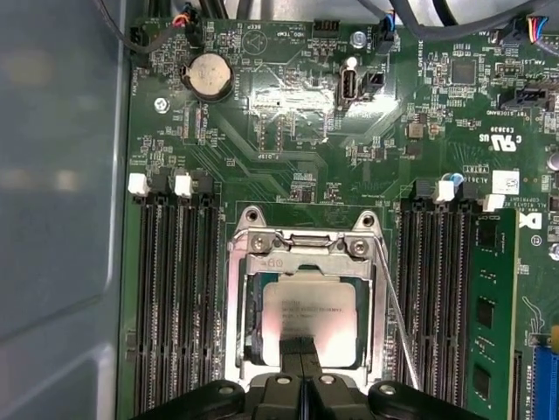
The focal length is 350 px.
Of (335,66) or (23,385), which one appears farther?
(335,66)

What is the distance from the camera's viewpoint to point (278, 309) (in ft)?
0.523

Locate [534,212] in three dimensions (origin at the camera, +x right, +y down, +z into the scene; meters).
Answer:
(0.124, -0.001, 0.166)

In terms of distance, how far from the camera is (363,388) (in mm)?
158

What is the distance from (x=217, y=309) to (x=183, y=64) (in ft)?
0.388

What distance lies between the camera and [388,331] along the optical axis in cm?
16.4

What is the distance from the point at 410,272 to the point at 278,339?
0.069 metres

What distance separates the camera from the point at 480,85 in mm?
167

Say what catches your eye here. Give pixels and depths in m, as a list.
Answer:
- green motherboard (297,167): 0.168 m
- small flat square cpu (307,308): 0.159 m
- thin steel socket lever (404,339): 0.159 m
- long green memory stick (489,325): 0.145 m

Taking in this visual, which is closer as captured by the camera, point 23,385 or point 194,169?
point 23,385

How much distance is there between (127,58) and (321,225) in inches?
4.87

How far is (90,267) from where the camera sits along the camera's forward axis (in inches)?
5.70

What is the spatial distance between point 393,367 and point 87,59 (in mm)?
191

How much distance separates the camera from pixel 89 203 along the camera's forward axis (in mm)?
143

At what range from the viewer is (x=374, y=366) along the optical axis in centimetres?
16.5

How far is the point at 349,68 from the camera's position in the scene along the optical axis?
0.506 ft

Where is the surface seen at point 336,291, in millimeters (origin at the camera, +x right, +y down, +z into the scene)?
(27, 36, 159)
